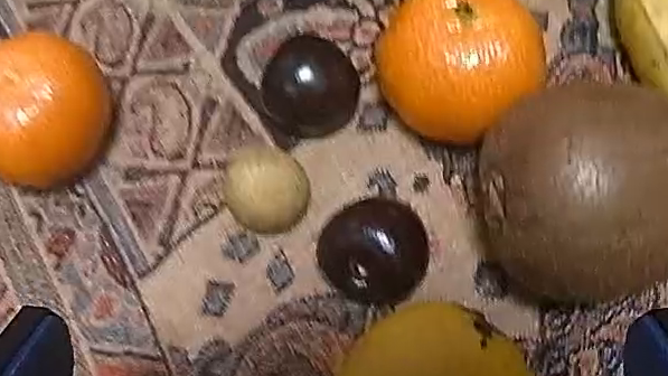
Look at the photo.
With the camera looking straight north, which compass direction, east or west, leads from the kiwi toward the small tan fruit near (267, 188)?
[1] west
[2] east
[1] west
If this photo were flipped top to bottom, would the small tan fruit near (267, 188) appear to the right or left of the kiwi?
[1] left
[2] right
[1] left
